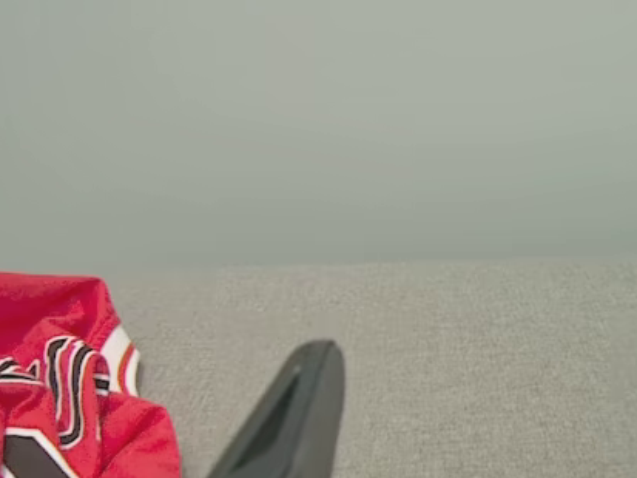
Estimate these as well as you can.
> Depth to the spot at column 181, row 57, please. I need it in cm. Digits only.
74.5
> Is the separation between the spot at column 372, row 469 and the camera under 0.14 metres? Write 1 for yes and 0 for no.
0
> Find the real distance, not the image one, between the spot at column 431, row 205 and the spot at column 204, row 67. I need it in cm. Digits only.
24.2
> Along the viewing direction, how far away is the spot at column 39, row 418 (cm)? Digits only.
29.5
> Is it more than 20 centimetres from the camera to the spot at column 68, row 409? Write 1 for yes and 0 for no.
1
